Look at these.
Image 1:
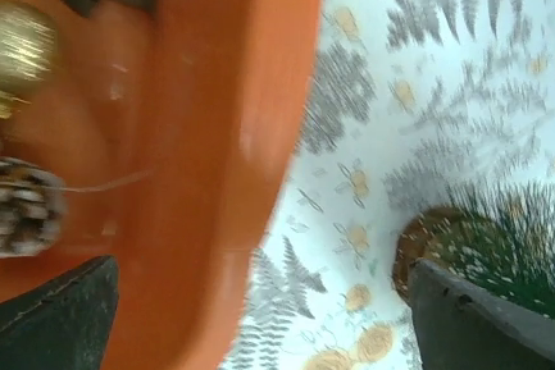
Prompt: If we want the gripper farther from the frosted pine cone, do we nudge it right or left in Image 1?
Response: right

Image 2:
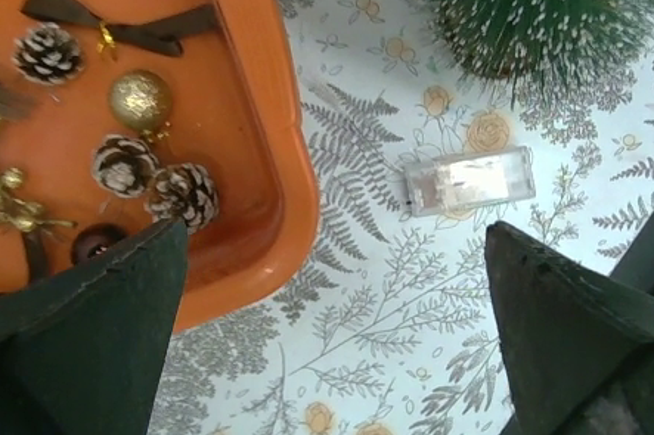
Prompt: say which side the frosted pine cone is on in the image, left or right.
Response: left

